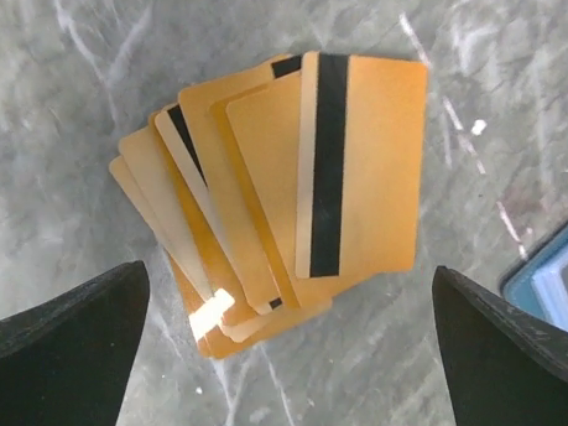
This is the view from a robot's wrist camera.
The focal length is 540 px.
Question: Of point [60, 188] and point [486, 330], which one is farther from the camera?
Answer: point [60, 188]

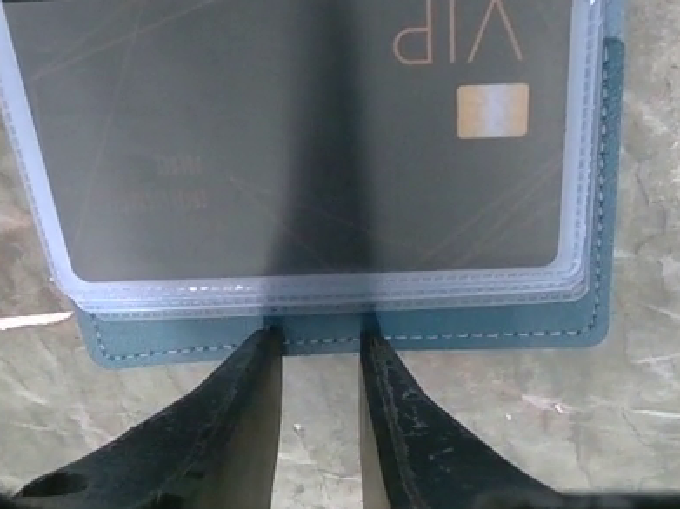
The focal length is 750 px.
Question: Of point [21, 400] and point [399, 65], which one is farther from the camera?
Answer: point [21, 400]

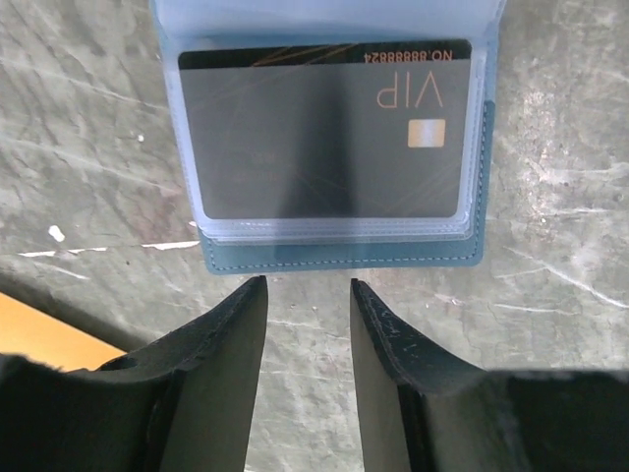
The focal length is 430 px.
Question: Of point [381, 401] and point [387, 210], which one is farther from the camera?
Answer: point [387, 210]

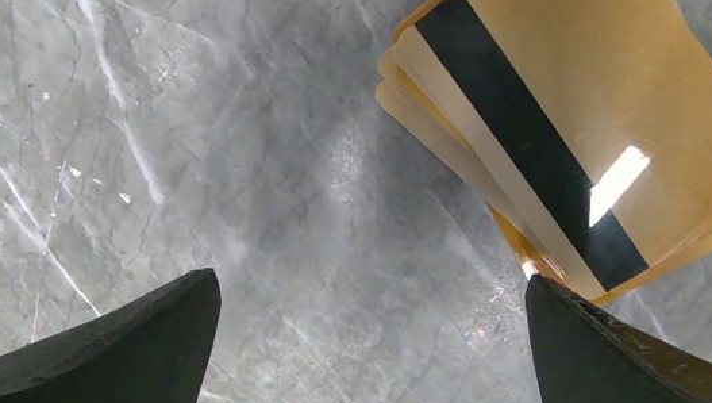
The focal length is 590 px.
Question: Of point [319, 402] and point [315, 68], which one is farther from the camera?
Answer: point [319, 402]

